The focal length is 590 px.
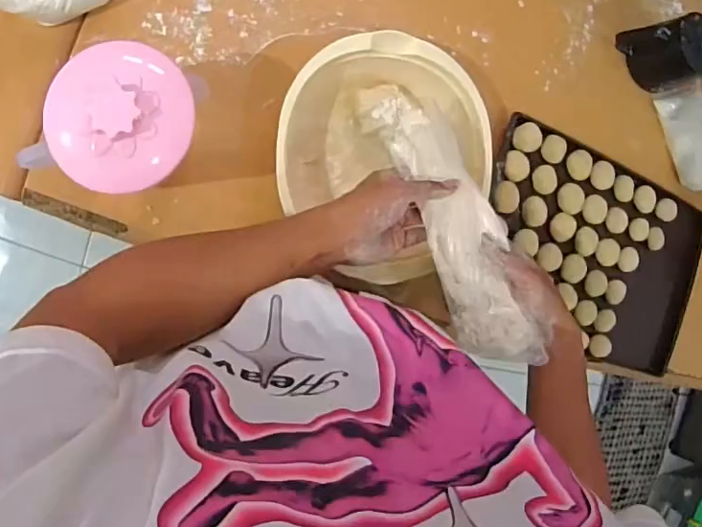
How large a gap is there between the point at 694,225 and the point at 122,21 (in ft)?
2.53

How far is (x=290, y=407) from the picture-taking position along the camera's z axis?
1.060 feet

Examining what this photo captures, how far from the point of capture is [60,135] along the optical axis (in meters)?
0.40

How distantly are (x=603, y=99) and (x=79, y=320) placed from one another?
642mm

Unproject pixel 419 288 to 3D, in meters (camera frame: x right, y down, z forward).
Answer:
(0.074, 0.028, 0.643)

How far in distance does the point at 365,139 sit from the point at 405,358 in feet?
0.96

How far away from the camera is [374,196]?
0.48m

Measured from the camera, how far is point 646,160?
69.3cm

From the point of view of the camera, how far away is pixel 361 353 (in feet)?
1.27

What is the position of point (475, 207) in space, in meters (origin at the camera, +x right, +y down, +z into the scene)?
(0.112, -0.048, 0.520)

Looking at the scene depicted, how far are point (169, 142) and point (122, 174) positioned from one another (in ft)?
0.15

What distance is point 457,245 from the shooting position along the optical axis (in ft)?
1.69

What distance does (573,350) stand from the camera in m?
0.50

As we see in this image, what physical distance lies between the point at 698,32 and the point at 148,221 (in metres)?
0.66

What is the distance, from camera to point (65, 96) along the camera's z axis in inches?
15.51

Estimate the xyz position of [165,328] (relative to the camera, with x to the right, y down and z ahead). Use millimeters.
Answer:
(-121, 45, 374)

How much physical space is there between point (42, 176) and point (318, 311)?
1.098 ft

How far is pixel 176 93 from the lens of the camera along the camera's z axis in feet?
1.38
